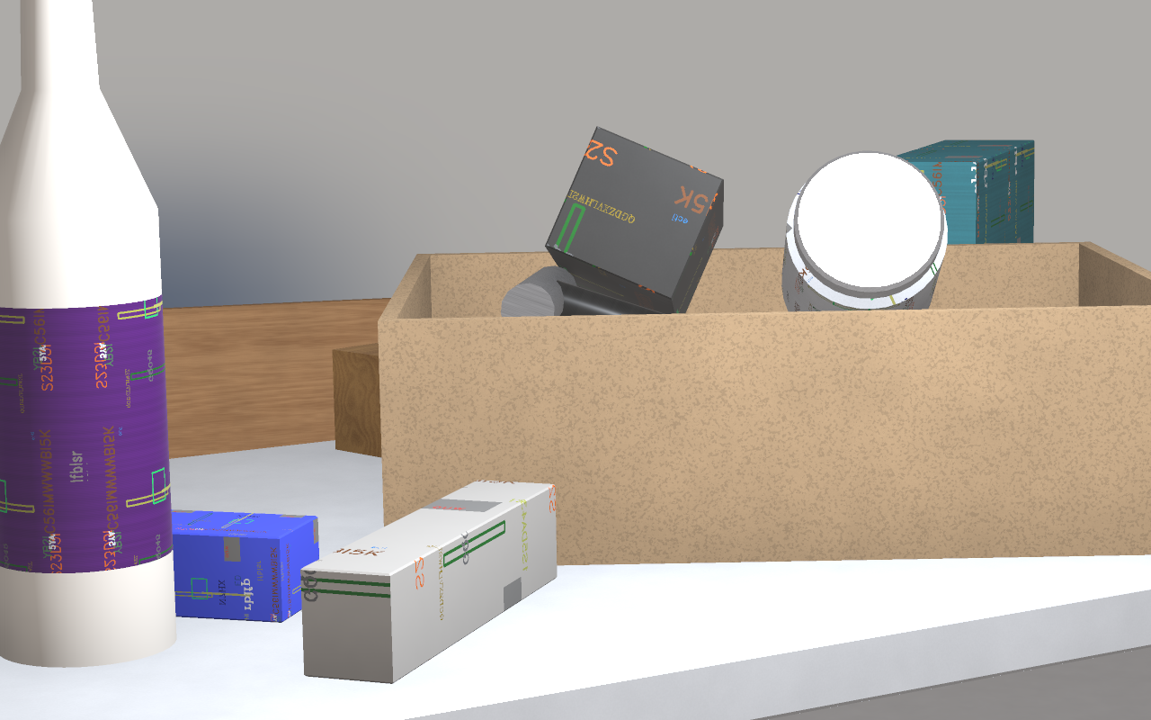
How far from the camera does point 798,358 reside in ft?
3.864

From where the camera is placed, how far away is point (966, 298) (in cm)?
146.8

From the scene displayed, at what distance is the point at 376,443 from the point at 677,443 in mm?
338

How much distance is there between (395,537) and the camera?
41.41 inches

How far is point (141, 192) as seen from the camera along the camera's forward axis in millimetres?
1027

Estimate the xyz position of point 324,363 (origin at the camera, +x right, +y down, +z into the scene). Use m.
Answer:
(-0.296, 0.004, 2.915)

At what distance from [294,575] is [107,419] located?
131 mm

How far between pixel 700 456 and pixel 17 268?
1.141ft

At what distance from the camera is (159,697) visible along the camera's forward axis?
981 mm

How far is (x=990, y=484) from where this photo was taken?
1187mm

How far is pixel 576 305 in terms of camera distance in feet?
4.141

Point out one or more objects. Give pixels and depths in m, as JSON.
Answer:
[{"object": "box", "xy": [637, 224], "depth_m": 1.227}]

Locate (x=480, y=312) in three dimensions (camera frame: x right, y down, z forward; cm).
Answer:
(-5.6, -2.8, 146.9)

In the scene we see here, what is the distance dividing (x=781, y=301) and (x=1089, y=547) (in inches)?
12.90

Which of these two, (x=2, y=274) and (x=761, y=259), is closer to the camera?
(x=2, y=274)

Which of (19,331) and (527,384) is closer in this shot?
(19,331)

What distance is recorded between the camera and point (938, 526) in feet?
3.904

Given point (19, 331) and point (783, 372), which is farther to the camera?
point (783, 372)
